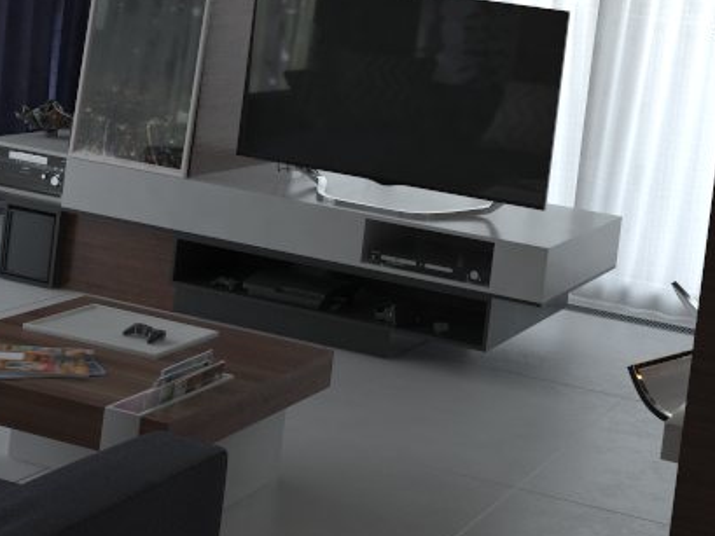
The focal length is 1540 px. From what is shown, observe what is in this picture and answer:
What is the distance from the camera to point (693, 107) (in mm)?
6454

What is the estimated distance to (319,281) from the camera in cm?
575

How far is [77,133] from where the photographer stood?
19.5 feet

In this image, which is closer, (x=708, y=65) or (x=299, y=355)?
(x=299, y=355)

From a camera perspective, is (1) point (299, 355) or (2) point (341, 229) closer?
(1) point (299, 355)

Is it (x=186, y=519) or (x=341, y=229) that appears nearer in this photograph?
(x=186, y=519)

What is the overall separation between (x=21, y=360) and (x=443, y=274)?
1804mm

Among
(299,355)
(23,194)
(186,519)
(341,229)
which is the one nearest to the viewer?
(186,519)

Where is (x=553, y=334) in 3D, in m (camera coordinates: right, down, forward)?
(0.77, 0.26, 6.15)

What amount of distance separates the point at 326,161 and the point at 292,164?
0.13 m

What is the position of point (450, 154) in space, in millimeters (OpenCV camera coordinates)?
(324, -397, 5515)

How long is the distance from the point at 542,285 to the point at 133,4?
1.88 metres

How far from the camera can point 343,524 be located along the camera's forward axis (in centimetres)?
407

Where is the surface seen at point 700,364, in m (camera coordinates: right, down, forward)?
(0.54, 0.16, 2.47)

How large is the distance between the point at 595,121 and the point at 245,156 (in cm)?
164

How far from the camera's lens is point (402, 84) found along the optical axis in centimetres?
556

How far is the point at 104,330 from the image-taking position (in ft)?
14.1

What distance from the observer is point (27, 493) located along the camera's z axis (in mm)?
2700

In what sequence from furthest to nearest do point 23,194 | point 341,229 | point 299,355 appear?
point 23,194 > point 341,229 > point 299,355

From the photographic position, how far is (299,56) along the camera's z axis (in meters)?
5.72

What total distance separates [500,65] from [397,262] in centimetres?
77

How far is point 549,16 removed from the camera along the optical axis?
5.27m

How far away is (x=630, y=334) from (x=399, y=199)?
1.17 meters
